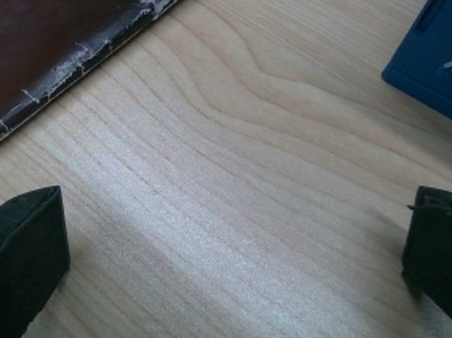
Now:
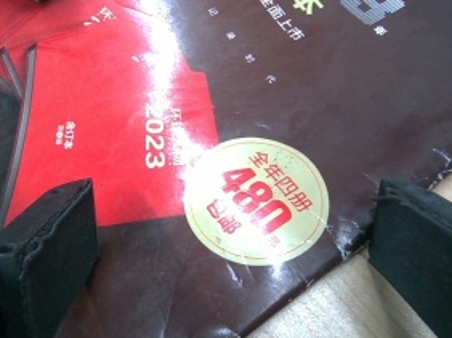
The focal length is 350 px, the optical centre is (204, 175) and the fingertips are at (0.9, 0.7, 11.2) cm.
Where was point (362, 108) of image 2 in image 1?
[26, 23]
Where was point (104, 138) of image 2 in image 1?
out of view
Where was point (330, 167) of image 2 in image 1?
out of view
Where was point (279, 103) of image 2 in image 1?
out of view
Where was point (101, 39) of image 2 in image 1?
out of view
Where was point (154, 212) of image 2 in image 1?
out of view
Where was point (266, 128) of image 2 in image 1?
out of view
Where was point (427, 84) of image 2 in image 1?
out of view
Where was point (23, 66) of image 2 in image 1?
out of view
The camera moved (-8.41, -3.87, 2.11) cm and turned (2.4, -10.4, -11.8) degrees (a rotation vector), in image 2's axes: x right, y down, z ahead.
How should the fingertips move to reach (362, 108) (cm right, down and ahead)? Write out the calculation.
In image 1: (26, 23)
Lens distortion: small
With the camera's turn undone = (26, 23) rotated by (-2.4, 10.4, 11.8) degrees = (132, 25)
Shift in x = 132 - 362 = -230 px
Pixels from centre = 132 - 204 = -72 px
Depth = (focal length * move right - pixels from centre * move ahead) / shift = (350 * (-8.41) - (-72) * 2.11) / (-230) = (-2943.5 - (-151.92)) / (-230) = -2791.58 / (-230) = 12.1 cm
Right of the camera = (x - centre x) * depth / focal length = (362 - 204) * 12.1 / 350 = 5.5 cm
Down from the camera = (y - centre y) * depth / focal length = (108 - 175) * 12.1 / 350 = -2.3 cm
From the fingertips = (right, down, depth) - fingertips = (5.5, -2.3, 12.1) - (0.9, 0.7, 11.2) = (4.6, -3.0, 0.9) cm
Between the fingers? no
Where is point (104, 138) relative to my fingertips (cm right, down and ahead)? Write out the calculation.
In image 1: out of view, so can't triangulate
Depth: about 10.4 cm
Right of the camera = (x - centre x) * depth / focal length = (104 - 204) * 10.4 / 350 = -3.0 cm
Down from the camera = (y - centre y) * depth / focal length = (138 - 175) * 10.4 / 350 = -1.1 cm
From the fingertips = (right, down, depth) - fingertips = (-3.0, -1.1, 10.4) - (0.9, 0.7, 11.2) = (-3.9, -1.8, -0.8) cm
Between the fingers? no
